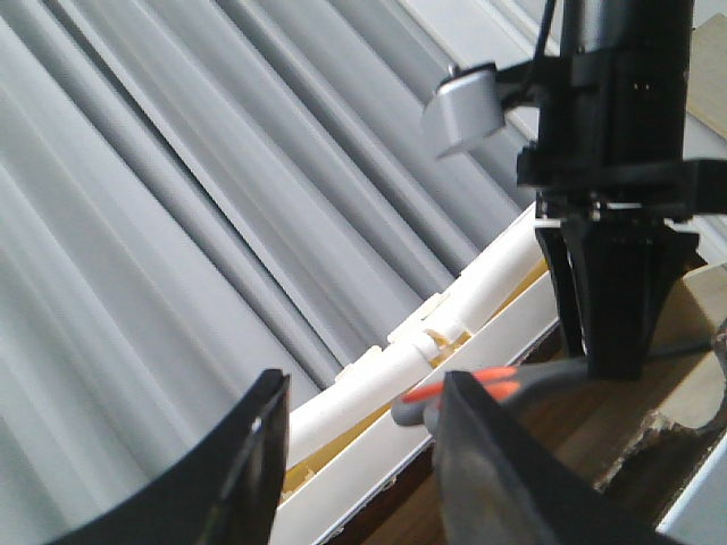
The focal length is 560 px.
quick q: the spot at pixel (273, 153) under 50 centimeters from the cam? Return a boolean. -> false
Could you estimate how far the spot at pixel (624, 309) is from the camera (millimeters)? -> about 249 millimeters
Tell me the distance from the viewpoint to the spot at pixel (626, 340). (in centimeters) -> about 25.2 centimeters
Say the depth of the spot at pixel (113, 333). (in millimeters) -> about 824 millimeters
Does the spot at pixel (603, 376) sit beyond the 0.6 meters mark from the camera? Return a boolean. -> false
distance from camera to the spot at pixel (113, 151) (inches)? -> about 35.6 inches
